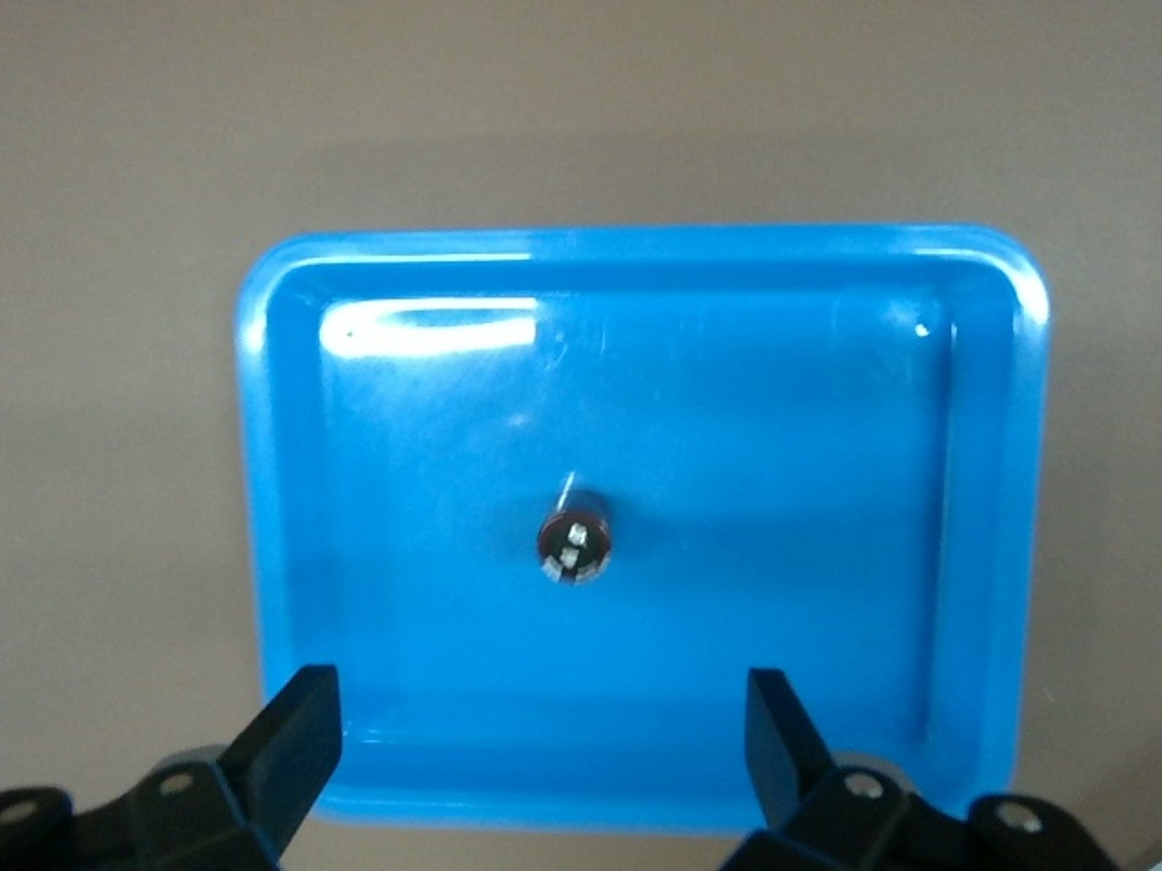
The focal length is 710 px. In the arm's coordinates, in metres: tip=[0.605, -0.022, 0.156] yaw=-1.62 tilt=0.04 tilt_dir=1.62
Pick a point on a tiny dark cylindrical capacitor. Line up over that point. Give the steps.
Tiny dark cylindrical capacitor: pixel (574, 543)
Where the gripper would land: (572, 573)
Gap right in the picture ≈ 0.000 m
Gap up in the picture ≈ 0.012 m
Picture right, in the arm's axes = (cos(yaw), sin(yaw)) = (cos(-1.62), sin(-1.62)) = (-0.049, -0.999)
Picture up, in the arm's axes = (-sin(yaw), cos(yaw)) = (0.999, -0.049)
Move = gap right · picture right + gap up · picture up = 0.000 · (-0.049, -0.999) + 0.012 · (0.999, -0.049) = (0.012, -0.001) m
Target = tip + move = (0.605, -0.022) + (0.012, -0.001) = (0.617, -0.023) m
Length of the move = √(0.012² + (-0.001)²) = 0.012 m
Lined up before moving (within 0.02 m)? 0.012 < 0.02, so yes
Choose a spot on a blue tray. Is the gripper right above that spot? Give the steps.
Blue tray: pixel (796, 409)
Where the gripper would land: (572, 573)
Gap right in the picture ≈ 0.099 m
Gap up in the picture ≈ 0.062 m
Picture right, in the arm's axes = (cos(yaw), sin(yaw)) = (cos(-1.62), sin(-1.62)) = (-0.049, -0.999)
Picture up, in the arm's axes = (-sin(yaw), cos(yaw)) = (0.999, -0.049)
Move = gap right · picture right + gap up · picture up = 0.099 · (-0.049, -0.999) + 0.062 · (0.999, -0.049) = (0.057, -0.102) m
Target = tip + move = (0.605, -0.022) + (0.057, -0.102) = (0.662, -0.124) m
Length of the move = √(0.057² + (-0.102)²) = 0.117 m
Lined up (within 0.02 m)? 0.117 ≥ 0.02, so no
